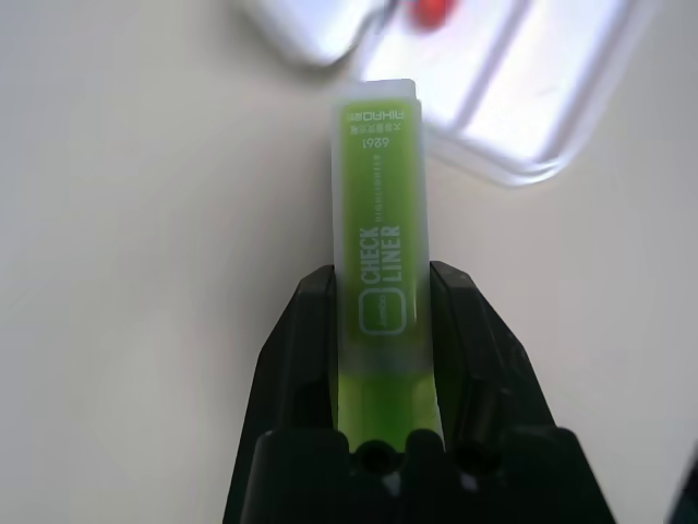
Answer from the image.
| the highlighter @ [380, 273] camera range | 11 centimetres |
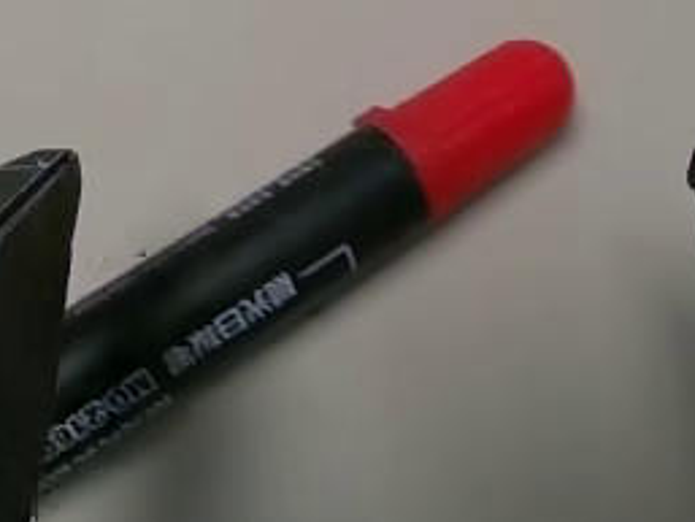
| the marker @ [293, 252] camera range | 15 centimetres |
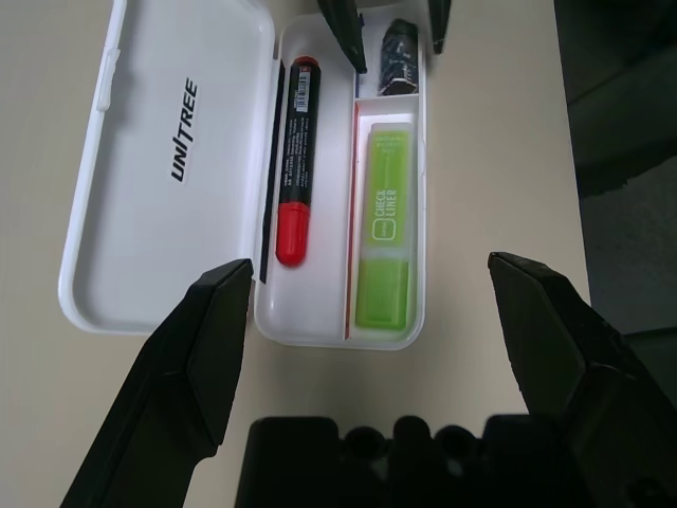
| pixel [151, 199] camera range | 19 centimetres |
